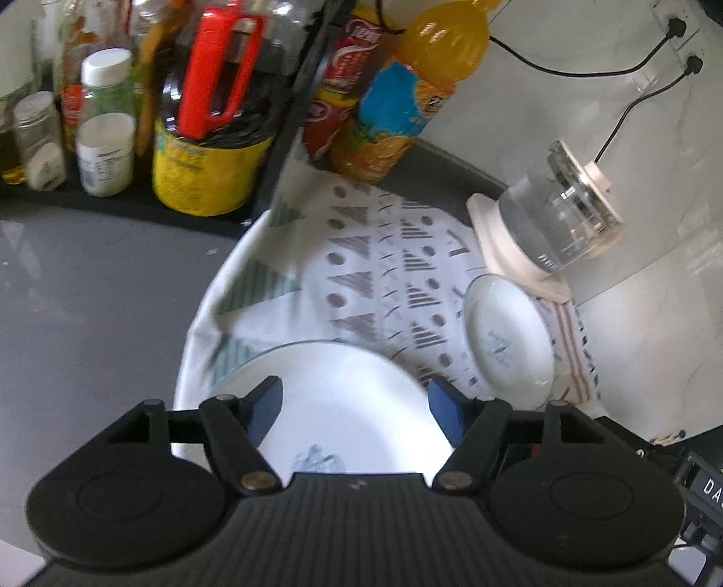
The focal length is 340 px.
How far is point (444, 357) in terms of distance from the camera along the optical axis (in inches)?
13.60

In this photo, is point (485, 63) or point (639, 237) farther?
point (639, 237)

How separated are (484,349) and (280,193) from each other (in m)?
0.284

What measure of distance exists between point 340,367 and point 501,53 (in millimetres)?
416

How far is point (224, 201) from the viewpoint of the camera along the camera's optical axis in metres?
0.254

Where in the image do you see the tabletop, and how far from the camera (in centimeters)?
(91, 294), 21.3 centimeters

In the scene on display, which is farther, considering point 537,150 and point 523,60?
point 537,150

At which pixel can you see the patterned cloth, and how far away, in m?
[361, 280], 0.337 m

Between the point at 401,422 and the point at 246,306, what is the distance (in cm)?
16.0

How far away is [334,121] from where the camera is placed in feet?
1.114

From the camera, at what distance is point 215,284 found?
24.3 cm

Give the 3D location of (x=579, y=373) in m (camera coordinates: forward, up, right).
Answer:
(0.475, -0.120, 0.378)

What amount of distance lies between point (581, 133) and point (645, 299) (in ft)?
2.469

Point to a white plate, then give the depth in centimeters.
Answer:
(343, 406), 26.1 centimeters

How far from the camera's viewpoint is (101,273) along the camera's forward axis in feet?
0.733

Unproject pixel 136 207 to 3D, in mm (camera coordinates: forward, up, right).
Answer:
(241, 83, -193)

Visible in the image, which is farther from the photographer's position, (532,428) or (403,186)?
(403,186)

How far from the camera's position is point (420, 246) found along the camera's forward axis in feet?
1.328

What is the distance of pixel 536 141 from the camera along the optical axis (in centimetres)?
43.7

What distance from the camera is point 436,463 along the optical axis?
252mm
